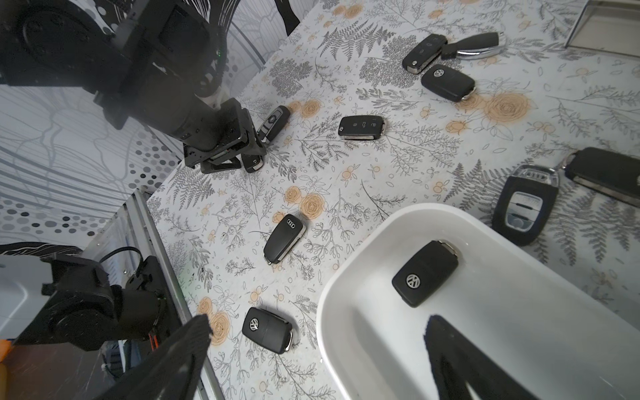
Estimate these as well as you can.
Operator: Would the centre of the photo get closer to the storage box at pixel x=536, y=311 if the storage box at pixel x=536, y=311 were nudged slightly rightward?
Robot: No
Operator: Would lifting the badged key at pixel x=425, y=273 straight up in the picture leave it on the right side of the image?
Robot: Yes
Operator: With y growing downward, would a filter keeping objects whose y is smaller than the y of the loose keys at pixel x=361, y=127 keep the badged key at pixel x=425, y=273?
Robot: No
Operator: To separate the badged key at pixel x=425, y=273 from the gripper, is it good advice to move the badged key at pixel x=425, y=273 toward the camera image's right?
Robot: Yes
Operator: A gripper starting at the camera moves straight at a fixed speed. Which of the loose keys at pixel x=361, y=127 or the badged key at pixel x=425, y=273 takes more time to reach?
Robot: The loose keys
